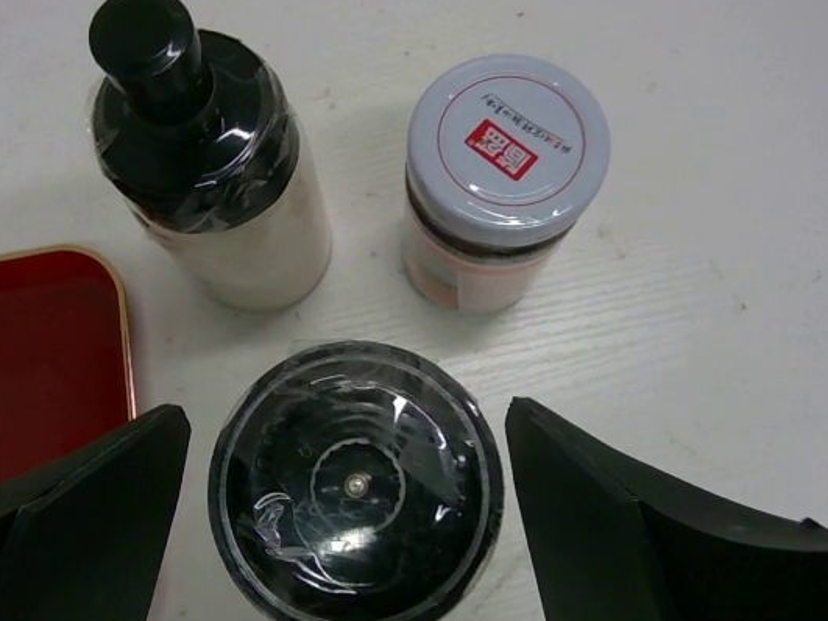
(1) how much distance between gripper fingers and the pale-lidded jar at column 504, row 175
(in centimetres) Number only.
Solution: 8.8
(2) Operator question: is the black-capped beige bottle at column 215, row 175 on the right of the gripper?
Solution: Nope.
(3) Depth to the dark glossy wrapped lid at column 356, row 487, please. (in centimetres) Number only.
Solution: 12.8
(4) What lateral offset separates the dark glossy wrapped lid at column 356, row 487 from the gripper's fingertips in centimetres?
Solution: right 0.3
(5) How much more must the gripper move forward for its fingers to be level with the black-capped beige bottle at column 215, row 175 in centimetres? Number only.
Solution: 6.2
